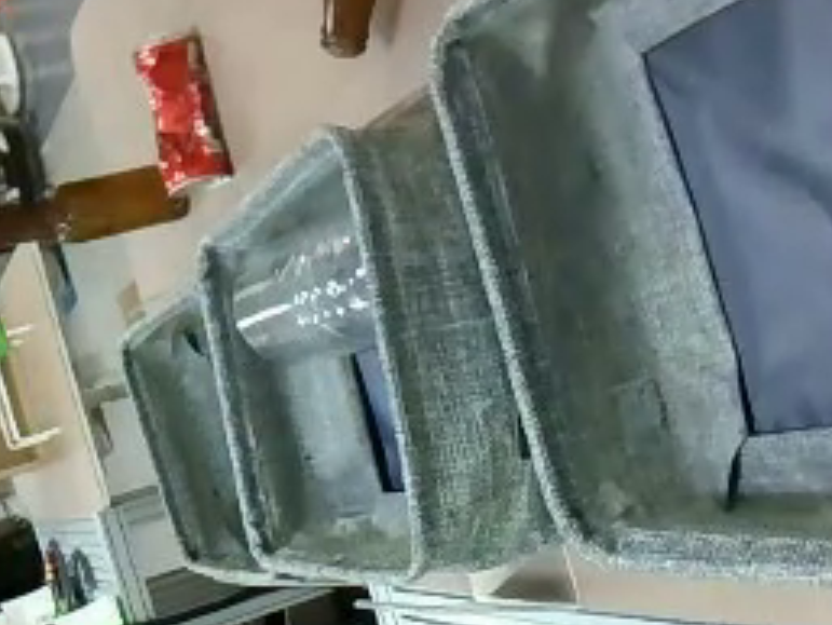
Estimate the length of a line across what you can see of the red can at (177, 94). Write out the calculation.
Real span ≈ 12.3 cm
Edge pixels: (164, 39), (200, 187)
Span in pixels = √((200 - 164)² + (187 - 39)²) = 152 px
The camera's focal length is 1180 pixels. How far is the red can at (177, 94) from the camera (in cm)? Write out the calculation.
Depth = focal length · real span / span in pixels = 1180 · 12.3 / 152 = 95.5 cm
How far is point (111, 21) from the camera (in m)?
1.090
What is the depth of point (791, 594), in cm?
46.0
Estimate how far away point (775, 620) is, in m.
0.474
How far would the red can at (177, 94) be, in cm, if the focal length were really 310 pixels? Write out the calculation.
Depth = focal length · real span / span in pixels = 310 · 12.3 / 152 = 25.1 cm
